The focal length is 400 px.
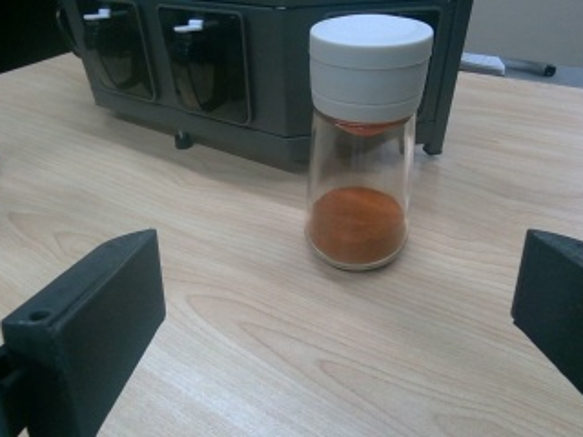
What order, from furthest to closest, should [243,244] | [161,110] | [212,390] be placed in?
[161,110] > [243,244] > [212,390]

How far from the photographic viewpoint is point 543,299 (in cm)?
8.2

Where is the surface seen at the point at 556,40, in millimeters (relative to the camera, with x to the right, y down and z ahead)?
(920, -617, 1336)

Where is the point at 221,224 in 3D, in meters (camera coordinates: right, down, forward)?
(-0.044, 0.004, 0.253)

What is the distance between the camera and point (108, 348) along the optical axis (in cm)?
7.1

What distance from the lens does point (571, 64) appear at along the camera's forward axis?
134.3 cm

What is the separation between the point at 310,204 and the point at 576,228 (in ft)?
0.542

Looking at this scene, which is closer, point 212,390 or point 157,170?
point 212,390

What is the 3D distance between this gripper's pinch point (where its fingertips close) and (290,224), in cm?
13.8

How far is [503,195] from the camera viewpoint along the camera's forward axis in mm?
262

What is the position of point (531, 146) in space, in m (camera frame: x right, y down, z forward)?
(0.193, -0.058, 0.311)

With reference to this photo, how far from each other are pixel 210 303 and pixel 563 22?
1.618m

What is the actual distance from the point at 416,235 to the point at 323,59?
127 millimetres

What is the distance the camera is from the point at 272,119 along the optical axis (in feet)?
0.860

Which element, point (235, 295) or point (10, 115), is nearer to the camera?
point (235, 295)

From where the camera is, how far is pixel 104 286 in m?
0.070

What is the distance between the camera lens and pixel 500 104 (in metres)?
0.376

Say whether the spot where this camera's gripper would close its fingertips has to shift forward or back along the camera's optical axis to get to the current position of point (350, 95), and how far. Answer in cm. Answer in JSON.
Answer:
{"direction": "forward", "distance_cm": 4.1}

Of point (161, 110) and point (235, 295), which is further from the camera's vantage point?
point (161, 110)

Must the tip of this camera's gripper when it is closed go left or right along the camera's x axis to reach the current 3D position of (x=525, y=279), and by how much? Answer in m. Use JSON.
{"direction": "right", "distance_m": 0.041}

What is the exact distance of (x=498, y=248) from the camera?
0.734 ft

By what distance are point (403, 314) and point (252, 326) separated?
74 mm

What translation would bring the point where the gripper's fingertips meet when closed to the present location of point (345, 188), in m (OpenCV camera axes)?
(0.013, -0.020, 0.071)

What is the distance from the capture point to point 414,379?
0.165 m

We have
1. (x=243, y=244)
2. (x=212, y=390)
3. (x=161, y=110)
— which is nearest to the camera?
(x=212, y=390)

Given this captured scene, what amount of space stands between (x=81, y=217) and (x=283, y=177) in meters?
0.139

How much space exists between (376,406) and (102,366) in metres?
0.121
